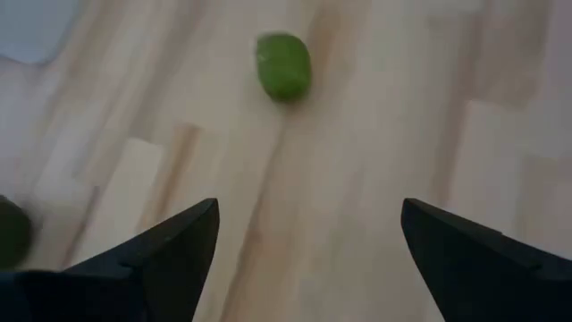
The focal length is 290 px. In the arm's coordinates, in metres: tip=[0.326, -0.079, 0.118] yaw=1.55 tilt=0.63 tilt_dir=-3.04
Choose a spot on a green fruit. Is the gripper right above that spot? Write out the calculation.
Green fruit: at (285, 65)
Where the gripper would land: (315, 230)
Offset right in the image: about -0.019 m
Offset up in the image: about 0.120 m
Image right, in the arm's axes = (cos(yaw), sin(yaw)) = (cos(1.55), sin(1.55)) = (0.021, 1.000)
Image up, in the arm's axes = (-sin(yaw), cos(yaw)) = (-1.000, 0.021)
Move = offset right * image right + offset up * image up = -0.019 * (0.021, 1.000) + 0.120 * (-1.000, 0.021) = (-0.120, -0.016) m
Goal = tip + move = (0.326, -0.079) + (-0.120, -0.016) = (0.206, -0.095) m
Length of the move = sqrt((-0.120)^2 + (-0.016)^2) = 0.121 m
Lined up (within 0.02 m)? 0.121 >= 0.02, so no
